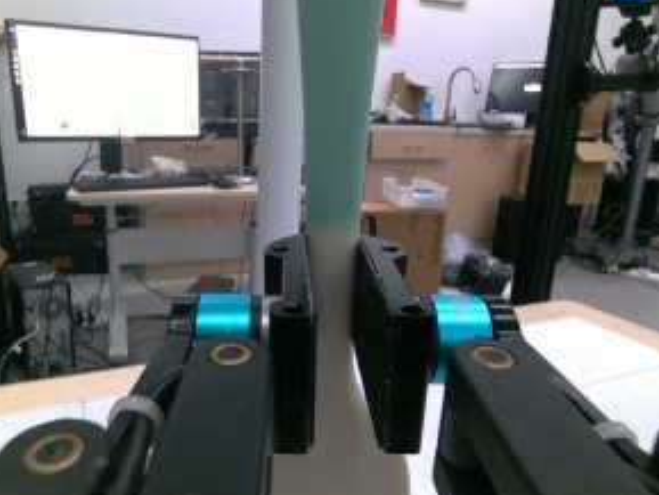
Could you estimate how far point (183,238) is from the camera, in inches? around 77.6 in
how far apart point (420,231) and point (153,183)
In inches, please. around 41.2 in
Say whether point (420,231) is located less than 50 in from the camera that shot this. no
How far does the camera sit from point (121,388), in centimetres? around 43.0 cm
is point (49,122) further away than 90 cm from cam yes
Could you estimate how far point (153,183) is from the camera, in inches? around 63.4 in
